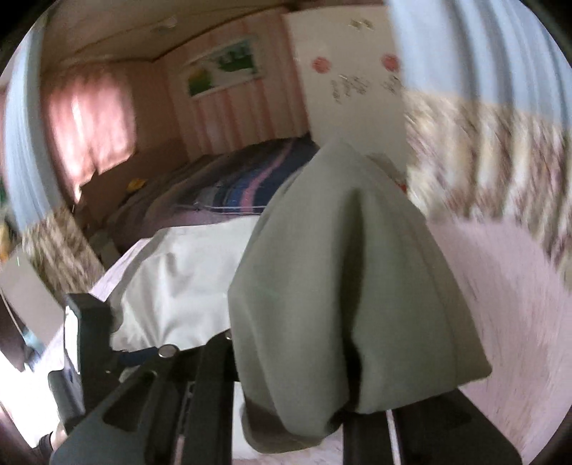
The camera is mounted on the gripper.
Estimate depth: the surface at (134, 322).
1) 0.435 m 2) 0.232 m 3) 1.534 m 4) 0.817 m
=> 2
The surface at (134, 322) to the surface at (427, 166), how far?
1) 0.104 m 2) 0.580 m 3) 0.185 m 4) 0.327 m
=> 2
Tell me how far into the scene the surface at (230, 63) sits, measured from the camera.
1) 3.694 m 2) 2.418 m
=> 2
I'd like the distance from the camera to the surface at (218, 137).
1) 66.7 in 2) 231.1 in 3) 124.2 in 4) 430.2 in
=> 3
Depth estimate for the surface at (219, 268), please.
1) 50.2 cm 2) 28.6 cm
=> 2
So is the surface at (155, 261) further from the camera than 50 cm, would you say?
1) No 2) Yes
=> 1
